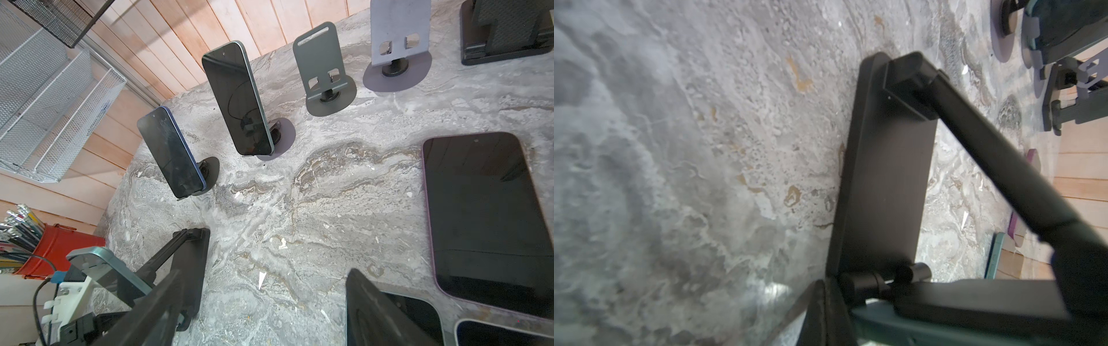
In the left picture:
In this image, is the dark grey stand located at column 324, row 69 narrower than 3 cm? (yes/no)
no
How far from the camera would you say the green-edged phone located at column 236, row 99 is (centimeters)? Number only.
27.1
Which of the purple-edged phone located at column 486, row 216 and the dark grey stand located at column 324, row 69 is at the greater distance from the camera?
dark grey stand
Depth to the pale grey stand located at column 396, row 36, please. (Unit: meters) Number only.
0.240
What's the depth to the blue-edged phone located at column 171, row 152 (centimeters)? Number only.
33.6
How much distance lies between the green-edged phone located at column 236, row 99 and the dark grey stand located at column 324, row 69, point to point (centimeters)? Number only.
13.0
